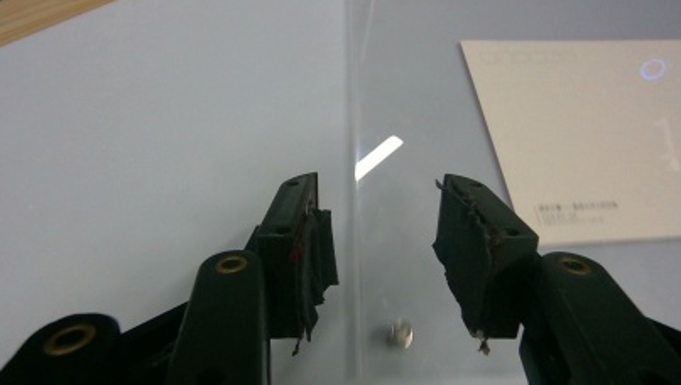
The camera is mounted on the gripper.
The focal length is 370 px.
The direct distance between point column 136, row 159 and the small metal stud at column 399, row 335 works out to 15cm.
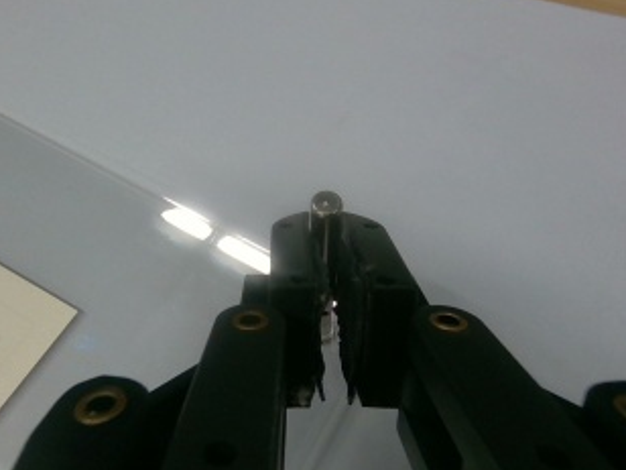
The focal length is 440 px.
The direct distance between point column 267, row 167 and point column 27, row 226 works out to 10cm.
